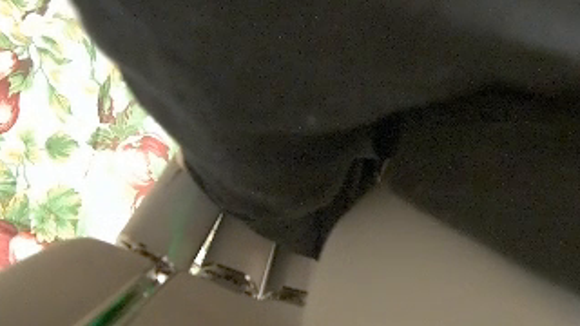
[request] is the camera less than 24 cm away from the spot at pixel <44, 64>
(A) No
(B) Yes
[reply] A
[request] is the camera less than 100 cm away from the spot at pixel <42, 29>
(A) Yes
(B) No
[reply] A
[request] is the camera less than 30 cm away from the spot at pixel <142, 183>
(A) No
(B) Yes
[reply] A
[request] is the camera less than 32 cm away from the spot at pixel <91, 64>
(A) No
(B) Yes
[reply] A
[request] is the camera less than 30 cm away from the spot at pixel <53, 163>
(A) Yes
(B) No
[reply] B
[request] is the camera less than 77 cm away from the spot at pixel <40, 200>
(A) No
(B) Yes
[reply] B
